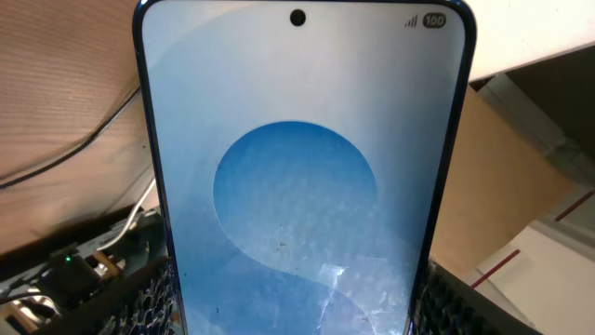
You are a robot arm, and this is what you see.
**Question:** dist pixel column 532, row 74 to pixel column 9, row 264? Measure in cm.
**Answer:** 114.2 cm or so.

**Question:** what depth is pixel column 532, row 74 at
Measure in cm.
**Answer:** Its depth is about 80.3 cm.

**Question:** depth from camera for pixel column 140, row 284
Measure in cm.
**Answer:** Maybe 7.4 cm.

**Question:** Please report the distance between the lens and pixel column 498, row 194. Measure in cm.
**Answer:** The camera is 82.2 cm from pixel column 498, row 194.

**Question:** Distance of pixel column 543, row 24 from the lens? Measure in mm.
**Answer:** Approximately 494 mm.

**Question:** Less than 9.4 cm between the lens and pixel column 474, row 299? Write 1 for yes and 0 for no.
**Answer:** 1

